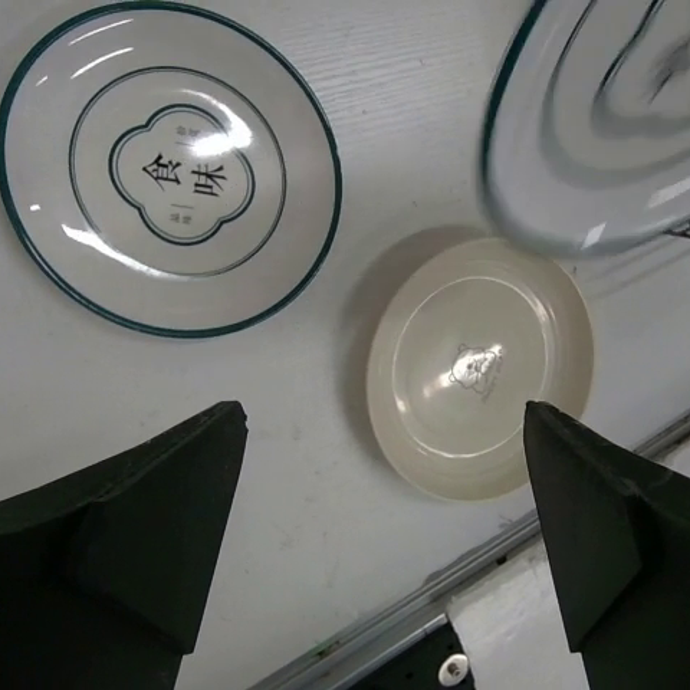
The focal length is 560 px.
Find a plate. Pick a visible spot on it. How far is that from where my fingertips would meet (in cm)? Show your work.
Where the fingertips would meet: pixel (380, 414), depth ≈ 14.9 cm
Plate: pixel (170, 168), depth ≈ 31.6 cm
Forward = object depth − fingertip depth = 31.6 − 14.9 = 16.7 cm
Right of the fingertips ≈ -12.5 cm
Down from the fingertips ≈ -12.0 cm
Straight-line distance = √(forward² + right² + down²) = √(16.7² + (-12.5)² + (-12.0)²) = 24.1 cm
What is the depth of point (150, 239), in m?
0.32
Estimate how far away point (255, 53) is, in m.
0.33
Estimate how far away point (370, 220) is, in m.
0.38
